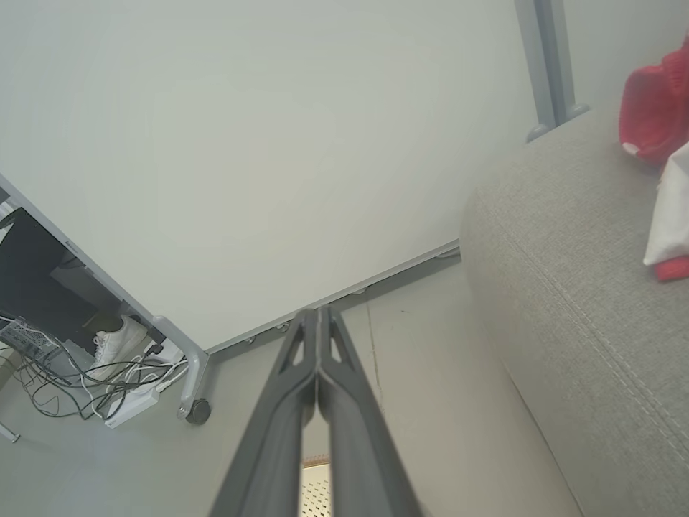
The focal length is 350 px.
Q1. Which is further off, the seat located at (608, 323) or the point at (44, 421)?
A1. The point at (44, 421)

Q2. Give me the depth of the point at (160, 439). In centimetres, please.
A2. 87.5 centimetres

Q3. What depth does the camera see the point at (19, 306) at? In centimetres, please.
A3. 110.0 centimetres

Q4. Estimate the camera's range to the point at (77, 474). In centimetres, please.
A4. 90.8 centimetres

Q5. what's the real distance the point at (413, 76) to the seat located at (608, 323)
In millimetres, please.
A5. 543 millimetres

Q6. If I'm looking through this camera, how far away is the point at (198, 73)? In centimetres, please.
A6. 60.4 centimetres

